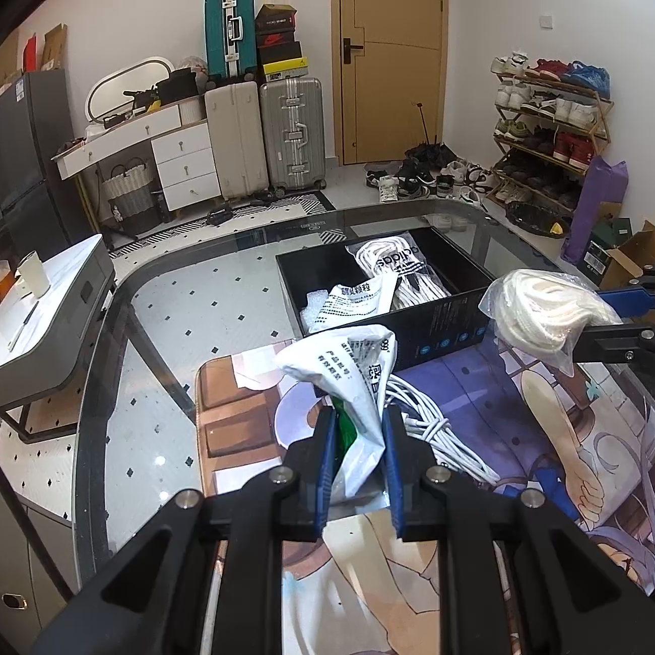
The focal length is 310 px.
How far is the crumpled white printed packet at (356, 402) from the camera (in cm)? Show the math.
Real size ≈ 5.2 cm
Edge pixels: (327, 330), (380, 460)
Size in the image = sqrt((380 - 327)^2 + (460 - 330)^2) = 140 px
Distance = focal length * real size / size in the image = 310 * 5.2 / 140 = 11.5 cm
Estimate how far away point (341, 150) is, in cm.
206.4
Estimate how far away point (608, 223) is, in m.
1.007
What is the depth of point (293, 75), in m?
1.265
